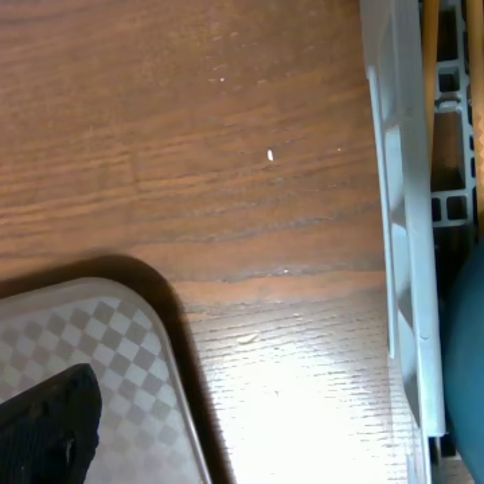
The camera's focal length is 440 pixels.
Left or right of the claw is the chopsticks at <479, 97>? right
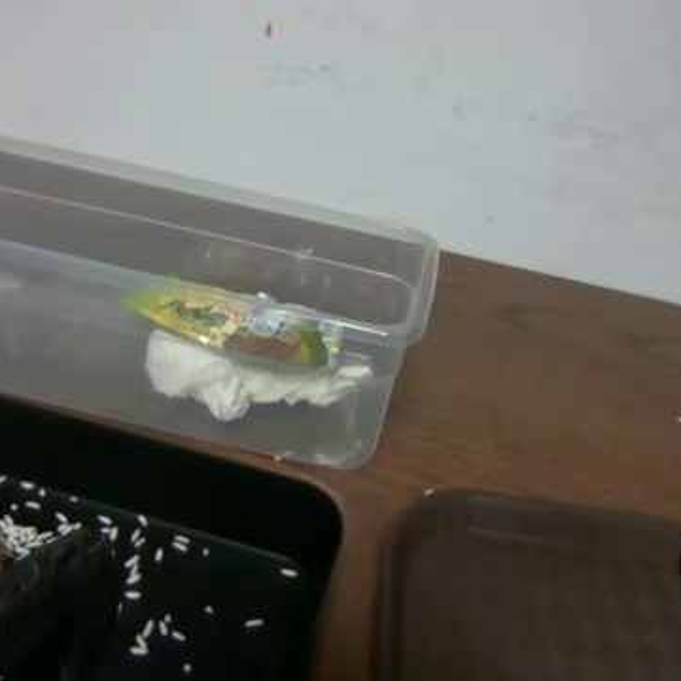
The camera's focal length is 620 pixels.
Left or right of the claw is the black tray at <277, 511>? left
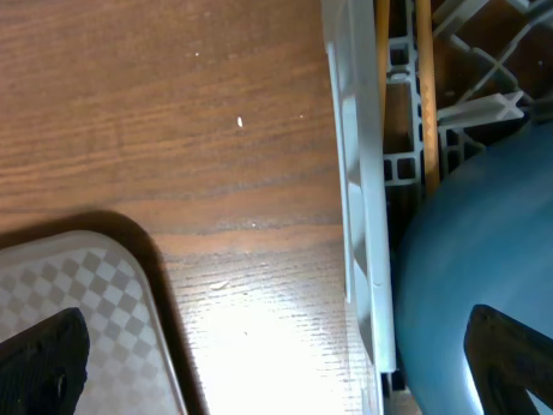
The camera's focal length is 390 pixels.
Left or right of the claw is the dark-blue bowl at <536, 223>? right
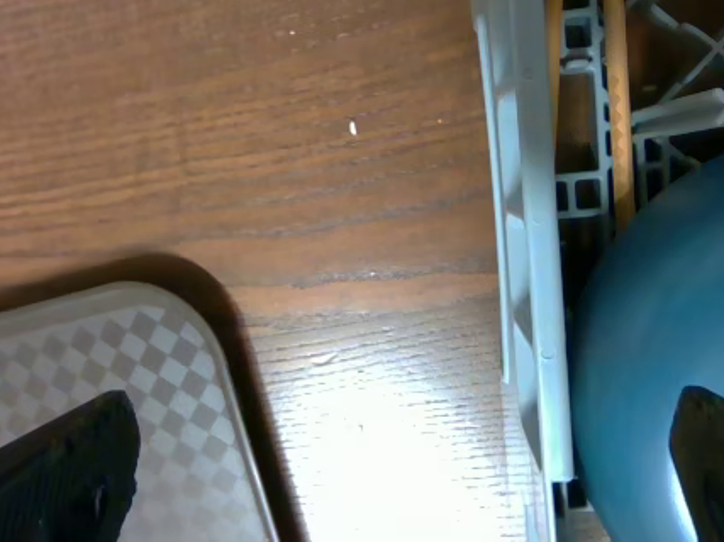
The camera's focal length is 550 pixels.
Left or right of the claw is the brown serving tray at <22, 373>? left
